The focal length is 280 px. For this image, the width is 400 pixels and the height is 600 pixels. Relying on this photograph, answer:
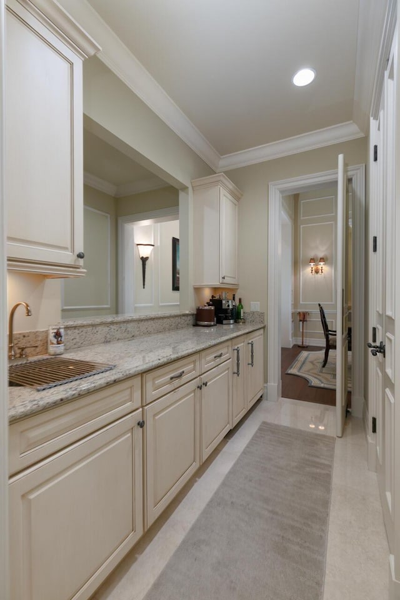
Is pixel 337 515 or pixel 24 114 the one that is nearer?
pixel 24 114

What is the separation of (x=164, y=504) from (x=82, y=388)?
0.90m

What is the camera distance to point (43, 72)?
48.0 inches

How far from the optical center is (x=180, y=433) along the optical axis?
1553 millimetres

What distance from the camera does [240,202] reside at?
3434mm

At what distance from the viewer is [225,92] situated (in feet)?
7.72

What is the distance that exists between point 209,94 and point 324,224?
5.09 meters

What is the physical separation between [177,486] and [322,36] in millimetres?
2950

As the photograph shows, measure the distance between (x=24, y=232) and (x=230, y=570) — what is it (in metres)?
1.72

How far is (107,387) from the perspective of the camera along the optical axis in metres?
1.08

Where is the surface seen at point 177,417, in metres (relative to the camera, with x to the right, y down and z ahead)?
(-0.12, 0.64, 1.52)

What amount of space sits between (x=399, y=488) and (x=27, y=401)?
53.7 inches

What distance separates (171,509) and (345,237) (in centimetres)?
246

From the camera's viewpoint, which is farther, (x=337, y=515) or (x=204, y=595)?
(x=337, y=515)

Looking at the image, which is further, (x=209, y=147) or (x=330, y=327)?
(x=330, y=327)

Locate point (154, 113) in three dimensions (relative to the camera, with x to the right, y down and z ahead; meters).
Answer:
(-0.38, -1.58, 2.36)

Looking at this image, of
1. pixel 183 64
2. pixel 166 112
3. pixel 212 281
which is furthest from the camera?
pixel 212 281

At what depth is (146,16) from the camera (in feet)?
5.57

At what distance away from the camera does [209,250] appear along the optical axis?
301cm

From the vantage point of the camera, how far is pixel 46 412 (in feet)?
2.83

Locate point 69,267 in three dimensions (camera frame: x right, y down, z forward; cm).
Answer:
(-64, -16, 136)

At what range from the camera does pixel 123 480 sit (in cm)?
115

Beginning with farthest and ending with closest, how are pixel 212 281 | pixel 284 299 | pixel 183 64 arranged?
pixel 284 299, pixel 212 281, pixel 183 64
